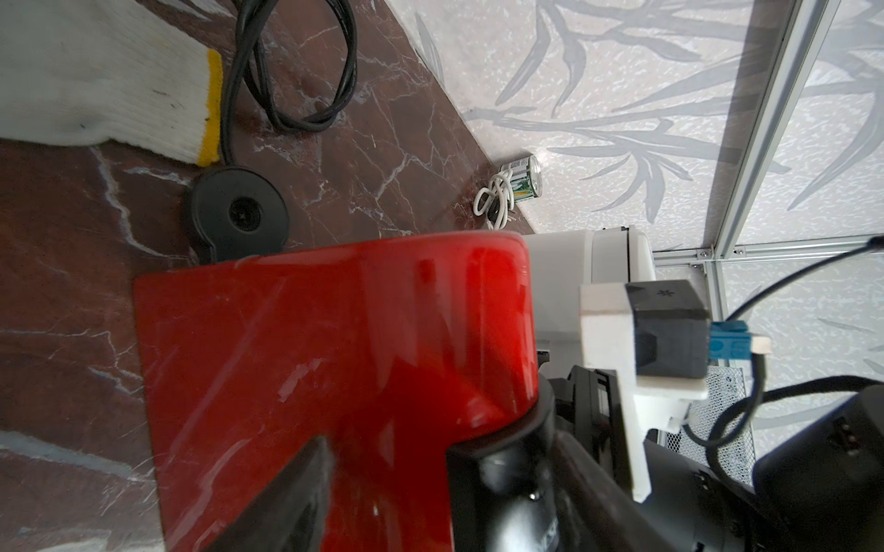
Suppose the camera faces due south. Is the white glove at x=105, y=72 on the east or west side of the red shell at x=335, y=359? East.
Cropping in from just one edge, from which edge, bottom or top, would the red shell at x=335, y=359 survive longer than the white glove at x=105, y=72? Top.
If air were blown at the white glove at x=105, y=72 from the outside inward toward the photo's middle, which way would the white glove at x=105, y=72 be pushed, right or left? Right.
